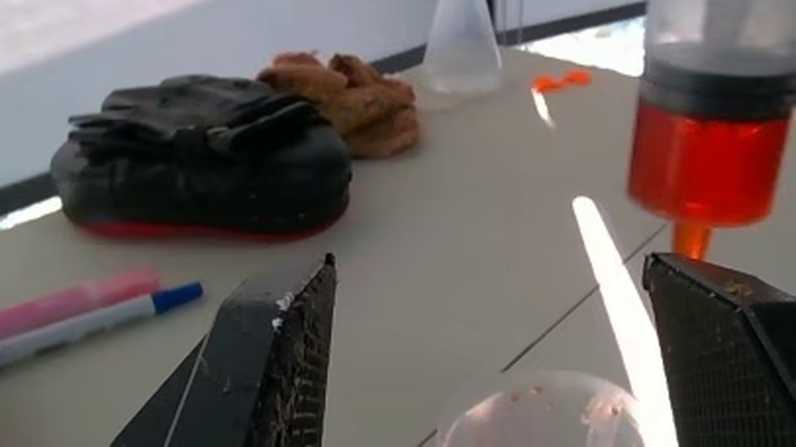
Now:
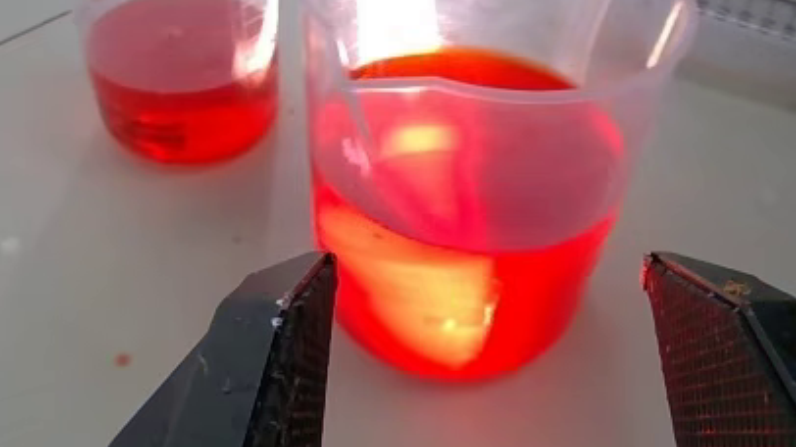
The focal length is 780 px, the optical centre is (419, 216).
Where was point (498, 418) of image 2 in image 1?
out of view
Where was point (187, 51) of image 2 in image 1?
out of view
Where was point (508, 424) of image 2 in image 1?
out of view
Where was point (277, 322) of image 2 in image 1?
on the gripper
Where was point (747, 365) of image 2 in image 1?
on the gripper
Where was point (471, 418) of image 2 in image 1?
out of view
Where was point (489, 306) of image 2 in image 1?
out of view
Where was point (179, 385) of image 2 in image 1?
on the gripper
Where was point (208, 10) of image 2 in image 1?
out of view
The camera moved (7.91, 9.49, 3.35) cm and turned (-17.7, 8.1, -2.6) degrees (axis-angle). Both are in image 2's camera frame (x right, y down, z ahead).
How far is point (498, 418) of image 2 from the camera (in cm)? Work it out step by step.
Match in image 1: out of view, so can't triangulate
Depth by eye ≈ 22.1 cm
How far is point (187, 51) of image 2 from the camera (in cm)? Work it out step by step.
Match in image 1: out of view, so can't triangulate
Depth by eye ≈ 25.0 cm
